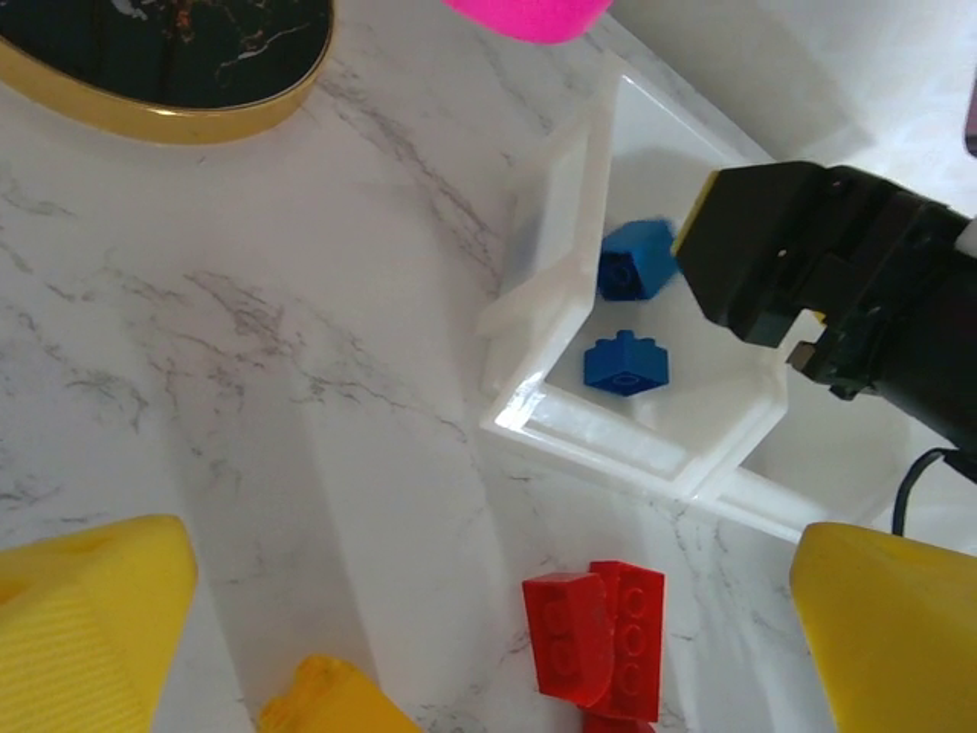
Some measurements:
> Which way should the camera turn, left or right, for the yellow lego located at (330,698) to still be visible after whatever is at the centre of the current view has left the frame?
left
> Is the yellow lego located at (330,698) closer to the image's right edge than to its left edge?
no
